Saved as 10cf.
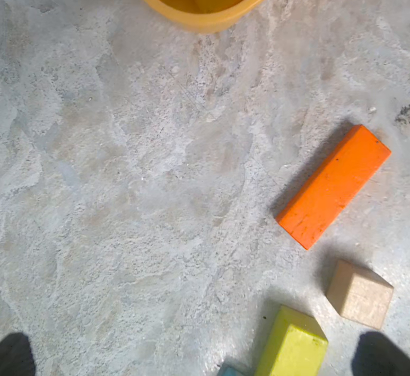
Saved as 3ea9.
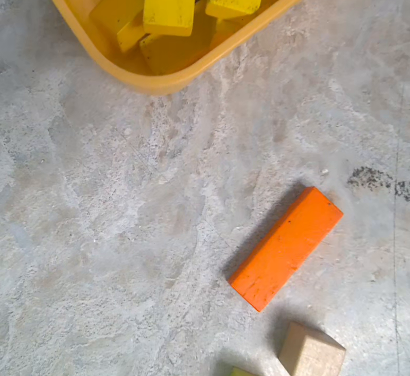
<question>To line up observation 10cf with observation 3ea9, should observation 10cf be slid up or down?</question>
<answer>down</answer>
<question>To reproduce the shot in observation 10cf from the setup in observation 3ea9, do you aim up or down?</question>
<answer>down</answer>
